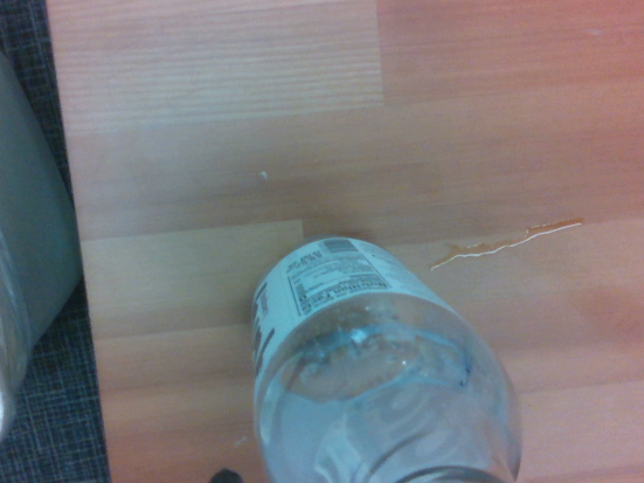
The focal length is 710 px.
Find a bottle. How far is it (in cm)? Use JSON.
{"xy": [385, 404], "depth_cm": 14.4}
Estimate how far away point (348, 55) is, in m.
0.293
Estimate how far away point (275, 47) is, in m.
0.291
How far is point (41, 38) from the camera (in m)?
0.698
